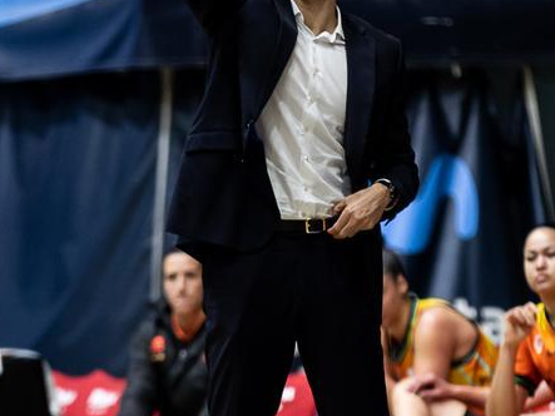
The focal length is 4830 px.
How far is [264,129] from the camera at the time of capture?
1246cm

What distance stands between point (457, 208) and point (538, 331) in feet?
27.2

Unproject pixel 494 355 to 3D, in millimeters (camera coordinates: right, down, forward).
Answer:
(881, 599, 19632)

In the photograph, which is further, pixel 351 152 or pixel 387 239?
pixel 387 239

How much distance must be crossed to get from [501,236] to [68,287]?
2523 millimetres

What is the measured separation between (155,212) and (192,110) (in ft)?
1.97

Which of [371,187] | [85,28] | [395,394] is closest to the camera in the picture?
[371,187]

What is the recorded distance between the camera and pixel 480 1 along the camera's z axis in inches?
1029

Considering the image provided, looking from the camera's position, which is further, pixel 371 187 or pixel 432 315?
pixel 432 315

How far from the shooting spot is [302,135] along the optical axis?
1243 centimetres

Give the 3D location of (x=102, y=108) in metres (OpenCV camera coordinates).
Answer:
(-0.99, -0.56, 27.23)

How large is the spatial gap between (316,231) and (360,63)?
0.56 metres

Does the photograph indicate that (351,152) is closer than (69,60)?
Yes

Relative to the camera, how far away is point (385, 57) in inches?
499

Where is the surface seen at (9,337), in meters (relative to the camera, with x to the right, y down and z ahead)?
(-1.52, 0.73, 27.32)

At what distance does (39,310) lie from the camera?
27292 mm

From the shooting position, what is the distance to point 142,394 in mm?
20813

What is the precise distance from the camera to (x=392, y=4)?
25.9 m

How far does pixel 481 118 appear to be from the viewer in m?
26.7

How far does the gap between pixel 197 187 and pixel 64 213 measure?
15.1m

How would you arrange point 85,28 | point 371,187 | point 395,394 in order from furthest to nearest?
point 85,28 > point 395,394 > point 371,187

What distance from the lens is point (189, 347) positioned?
21.0 meters

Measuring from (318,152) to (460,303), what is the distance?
13.7m
